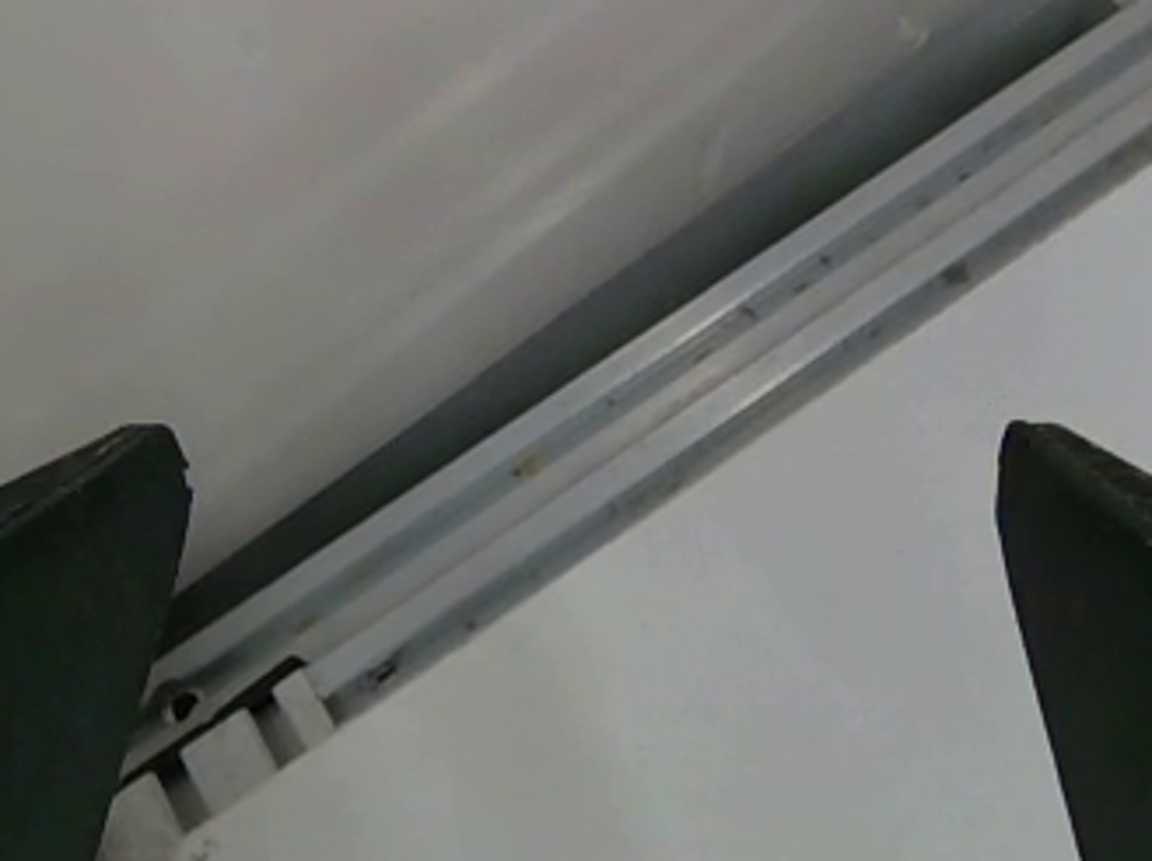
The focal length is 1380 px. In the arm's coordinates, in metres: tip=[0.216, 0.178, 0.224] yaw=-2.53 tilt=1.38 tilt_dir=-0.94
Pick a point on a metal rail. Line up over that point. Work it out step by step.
Metal rail: pixel (908, 250)
Going straight down, the gripper lands at: (711, 772)
Gap right in the picture ≈ 0.064 m
Gap up in the picture ≈ 0.151 m
Picture right, in the arm's axes = (cos(yaw), sin(yaw)) = (cos(-2.53), sin(-2.53)) = (-0.819, -0.574)
Picture up, in the arm's axes = (-sin(yaw), cos(yaw)) = (0.574, -0.819)
Move = gap right × picture right + gap up × picture up = 0.064 × (-0.819, -0.574) + 0.151 × (0.574, -0.819) = (0.034, -0.160) m
Target = tip + move = (0.216, 0.178) + (0.034, -0.160) = (0.250, 0.018) m
Distance to move = √(0.034² + (-0.160)²) = 0.164 m
Lined up before moving (within 0.02 m)? 0.164 ≥ 0.02, so no
